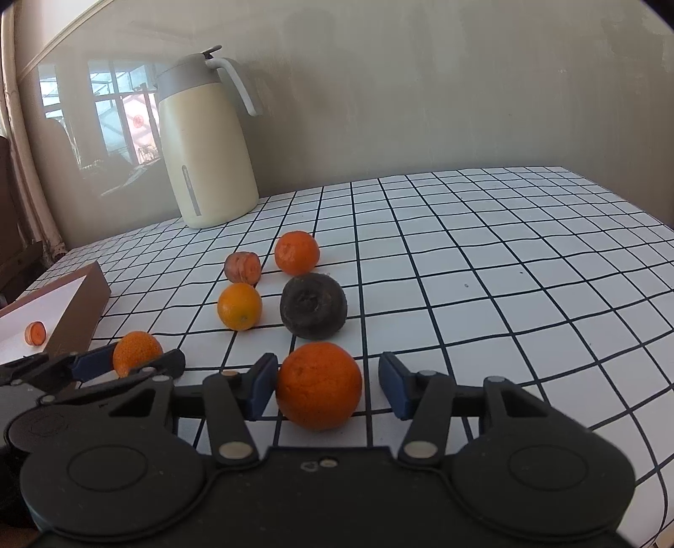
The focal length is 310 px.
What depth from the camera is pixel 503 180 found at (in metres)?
0.42

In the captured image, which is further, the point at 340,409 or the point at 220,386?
the point at 340,409

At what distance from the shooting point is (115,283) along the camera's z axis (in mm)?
355

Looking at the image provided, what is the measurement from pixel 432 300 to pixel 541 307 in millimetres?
82

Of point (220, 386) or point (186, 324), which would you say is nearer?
point (220, 386)

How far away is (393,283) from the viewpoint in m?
0.24

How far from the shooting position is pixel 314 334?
195 mm

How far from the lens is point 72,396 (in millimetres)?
102

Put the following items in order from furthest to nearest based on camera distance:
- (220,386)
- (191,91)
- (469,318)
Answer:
(191,91)
(469,318)
(220,386)

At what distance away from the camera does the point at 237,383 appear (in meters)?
0.10

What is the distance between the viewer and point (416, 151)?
50.4 cm

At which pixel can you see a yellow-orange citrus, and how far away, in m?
[240,306], 0.211 m

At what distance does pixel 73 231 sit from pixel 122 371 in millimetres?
723

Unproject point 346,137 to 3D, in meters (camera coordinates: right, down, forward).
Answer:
(0.029, -0.255, 0.499)

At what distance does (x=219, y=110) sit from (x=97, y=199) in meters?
0.43

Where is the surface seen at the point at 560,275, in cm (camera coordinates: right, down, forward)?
(18.8, -0.9, 20.6)

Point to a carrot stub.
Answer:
(243, 268)

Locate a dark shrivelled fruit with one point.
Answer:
[314,306]

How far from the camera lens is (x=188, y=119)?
36.7cm

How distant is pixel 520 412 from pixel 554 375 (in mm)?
98
